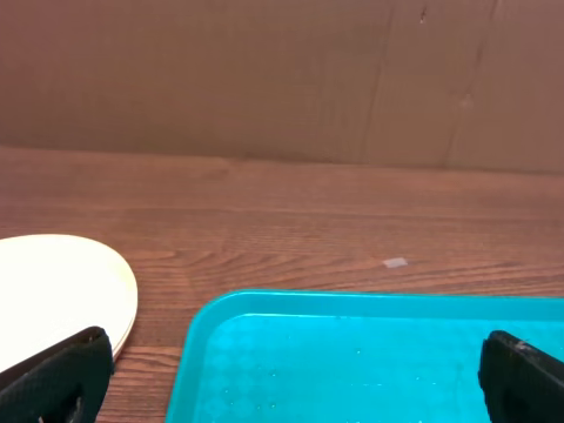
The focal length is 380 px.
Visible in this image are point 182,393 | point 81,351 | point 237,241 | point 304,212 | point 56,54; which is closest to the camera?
point 81,351

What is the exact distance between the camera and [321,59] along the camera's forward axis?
0.540 metres

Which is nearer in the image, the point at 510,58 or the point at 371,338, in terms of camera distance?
the point at 371,338

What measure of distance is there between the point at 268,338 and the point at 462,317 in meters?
0.174

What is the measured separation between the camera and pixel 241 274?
0.374 m

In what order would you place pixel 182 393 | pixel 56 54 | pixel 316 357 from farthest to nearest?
pixel 56 54 → pixel 316 357 → pixel 182 393

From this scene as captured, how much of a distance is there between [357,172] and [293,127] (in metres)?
0.124

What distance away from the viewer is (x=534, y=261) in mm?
419

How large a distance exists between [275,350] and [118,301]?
0.450 ft

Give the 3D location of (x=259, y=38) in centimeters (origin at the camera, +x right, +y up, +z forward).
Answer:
(-3.1, 23.9, 52.8)

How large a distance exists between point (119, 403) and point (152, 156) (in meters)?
0.418

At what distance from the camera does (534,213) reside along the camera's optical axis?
516 mm

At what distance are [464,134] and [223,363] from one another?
1.723 feet

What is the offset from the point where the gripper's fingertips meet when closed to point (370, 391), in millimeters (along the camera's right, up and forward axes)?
(60, -94, 171)

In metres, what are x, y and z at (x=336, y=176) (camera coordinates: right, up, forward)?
(0.084, 0.053, 0.580)

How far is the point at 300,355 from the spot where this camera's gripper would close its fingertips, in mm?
211

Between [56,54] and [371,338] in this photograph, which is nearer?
[371,338]

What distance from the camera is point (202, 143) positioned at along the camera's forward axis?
24.37 inches

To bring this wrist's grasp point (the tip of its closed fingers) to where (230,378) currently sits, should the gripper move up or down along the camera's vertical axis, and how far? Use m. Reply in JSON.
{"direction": "down", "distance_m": 0.085}

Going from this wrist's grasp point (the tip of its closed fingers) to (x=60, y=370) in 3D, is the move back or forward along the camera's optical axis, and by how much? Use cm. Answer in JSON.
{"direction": "back", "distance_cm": 1.8}

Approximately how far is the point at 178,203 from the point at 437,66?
0.414 meters

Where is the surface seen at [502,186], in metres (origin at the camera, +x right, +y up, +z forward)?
(0.348, 0.040, 0.586)

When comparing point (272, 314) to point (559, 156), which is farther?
point (559, 156)

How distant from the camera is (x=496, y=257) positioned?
1.376 feet

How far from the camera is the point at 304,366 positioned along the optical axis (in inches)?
11.13

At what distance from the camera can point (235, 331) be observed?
30.7 centimetres

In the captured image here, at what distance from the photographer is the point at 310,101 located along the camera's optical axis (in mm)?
575
